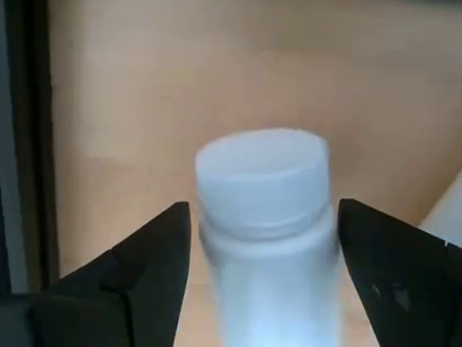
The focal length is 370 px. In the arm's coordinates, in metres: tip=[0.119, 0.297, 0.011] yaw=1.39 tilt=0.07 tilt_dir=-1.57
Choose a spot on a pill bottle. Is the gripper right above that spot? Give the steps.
Pill bottle: pixel (261, 224)
Going straight down, the gripper lands at: (262, 211)
Gap right in the image ≈ 0.000 m
Gap up in the image ≈ 0.006 m (measured parallel to the ground, though from here the point appears below the landing spot)
Image right, in the arm's axes = (cos(yaw), sin(yaw)) = (cos(1.39), sin(1.39)) = (0.180, 0.984)
Image up, in the arm's axes = (-sin(yaw), cos(yaw)) = (-0.984, 0.180)
Move = gap right × image right + gap up × image up = 0.000 × (0.180, 0.984) + 0.006 × (-0.984, 0.180) = (-0.006, 0.001) m
New position = tip + move = (0.119, 0.297) + (-0.006, 0.001) = (0.113, 0.298) m
Length of the move = √((-0.006)² + 0.001²) = 0.006 m
Lined up (within 0.02 m)? 0.006 < 0.02, so yes
